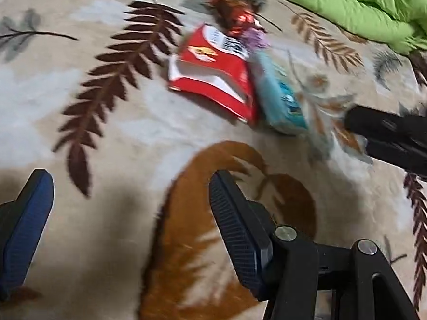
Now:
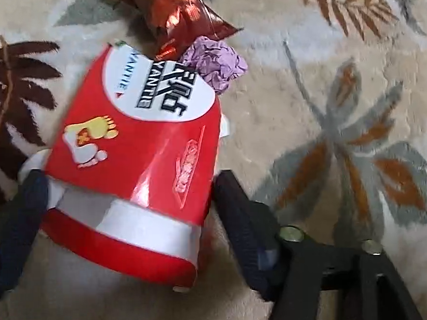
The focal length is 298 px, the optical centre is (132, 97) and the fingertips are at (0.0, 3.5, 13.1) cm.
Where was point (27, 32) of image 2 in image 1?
[165, 3]
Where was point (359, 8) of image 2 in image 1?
[339, 55]
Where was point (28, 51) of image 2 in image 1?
[168, 10]
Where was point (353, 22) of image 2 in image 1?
[332, 60]
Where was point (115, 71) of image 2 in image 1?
[209, 33]
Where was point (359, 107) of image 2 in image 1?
[325, 93]
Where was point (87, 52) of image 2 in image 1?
[196, 21]
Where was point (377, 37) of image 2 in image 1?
[346, 71]
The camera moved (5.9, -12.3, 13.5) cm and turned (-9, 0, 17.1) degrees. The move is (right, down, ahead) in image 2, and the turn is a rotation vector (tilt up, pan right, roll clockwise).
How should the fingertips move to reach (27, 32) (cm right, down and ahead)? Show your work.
Same point in image 1: (165, 3)
Lens distortion: small
With the camera's turn undone = (165, 3) rotated by (9, 0, -17.1) degrees = (129, -57)
Parallax in x = 129 - 27 = 102 px
Pixels from centre = 129 - 132 = -3 px
Depth = (focal length * move right - pixels from centre * move ahead) / parallax = (298 * 5.9 - (-3) * 13.5) / 102 = (1758.2 - (-40.5)) / 102 = 1798.7 / 102 = 17.6 cm
Right of the camera: about -6.6 cm
Down from the camera: about -4.1 cm
From the fingertips = (right, down, depth) - fingertips = (-6.6, -4.1, 17.6) - (0.0, 3.5, 13.1) = (-6.6, -7.6, 4.5) cm
Is that point where the fingertips would close? no
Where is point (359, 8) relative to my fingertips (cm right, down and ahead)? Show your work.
Same point in image 1: (339, 55)
Lens distortion: too large to triangulate
Depth: about 20.4 cm
Right of the camera: about 20.8 cm
Down from the camera: about -8.2 cm
From the fingertips = (right, down, depth) - fingertips = (20.8, -8.2, 20.4) - (0.0, 3.5, 13.1) = (20.8, -11.7, 7.3) cm
Is that point where the fingertips would close? no
